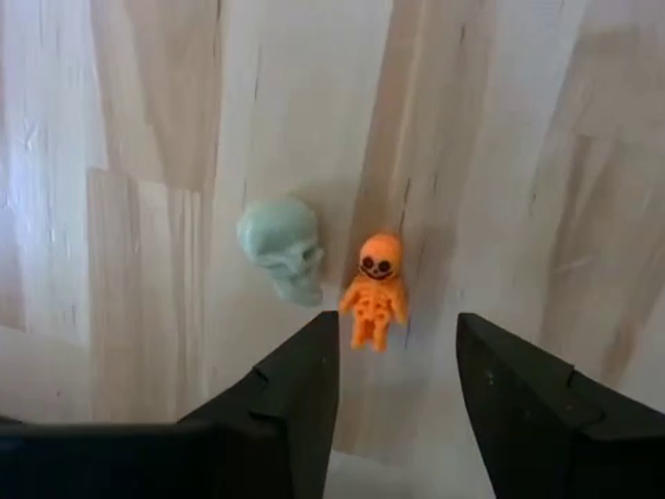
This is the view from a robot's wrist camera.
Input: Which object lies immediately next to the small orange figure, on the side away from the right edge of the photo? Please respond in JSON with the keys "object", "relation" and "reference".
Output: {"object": "pale grey-green skull", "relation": "next to, on the left of", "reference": "orange figure"}
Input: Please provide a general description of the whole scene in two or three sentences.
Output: The photo looks down on a light wooden surface with visible grain and joined boards. A pale grey-green skull and a small orange skeleton-like figure with a dark smiling face lie close together near the middle. Two black gripper fingers extend into view from the bottom of the photo.
Input: Let me know the depth of point (611, 340).
Output: 12.6 centimetres
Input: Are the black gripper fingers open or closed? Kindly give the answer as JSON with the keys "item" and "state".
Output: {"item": "gripper fingers", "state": "open"}
